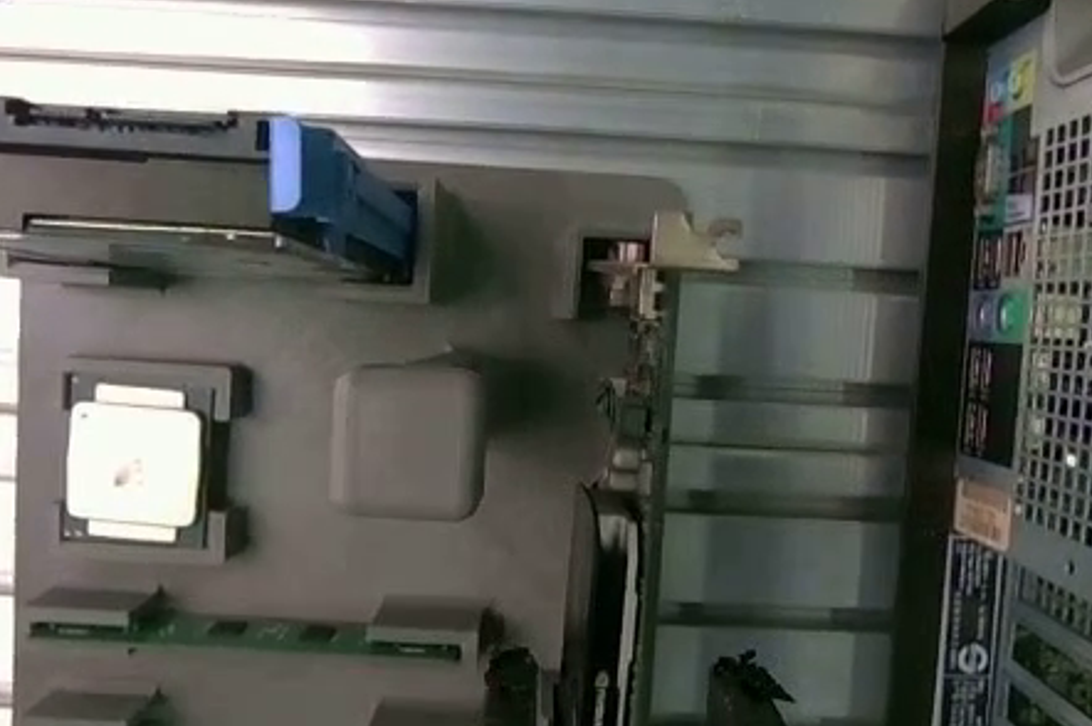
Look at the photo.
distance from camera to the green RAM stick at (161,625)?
I'd say 31.5 centimeters.
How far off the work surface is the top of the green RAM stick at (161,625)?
It reaches 3.2 centimeters.
